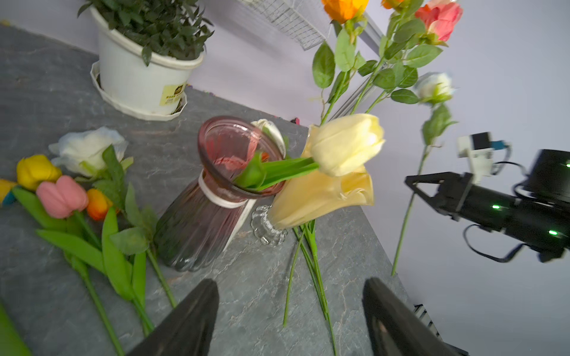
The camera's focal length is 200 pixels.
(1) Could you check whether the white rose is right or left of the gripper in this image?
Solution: Left.
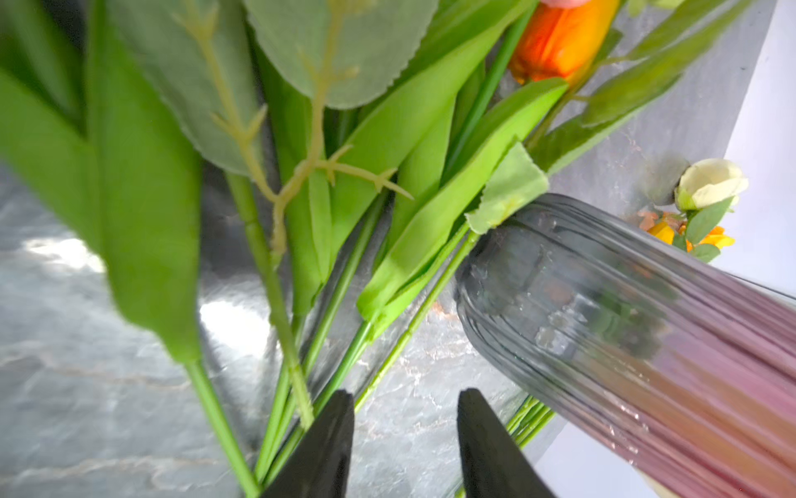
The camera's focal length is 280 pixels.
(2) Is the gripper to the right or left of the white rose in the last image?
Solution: Left.
